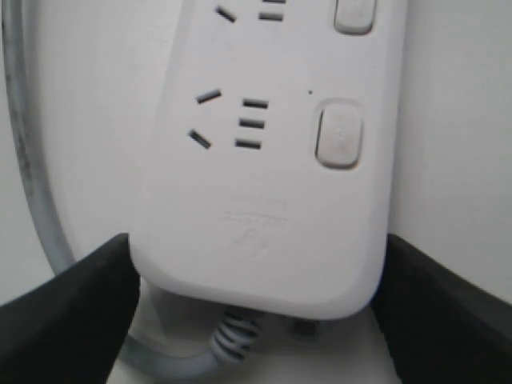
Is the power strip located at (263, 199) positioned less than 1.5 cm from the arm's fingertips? nope
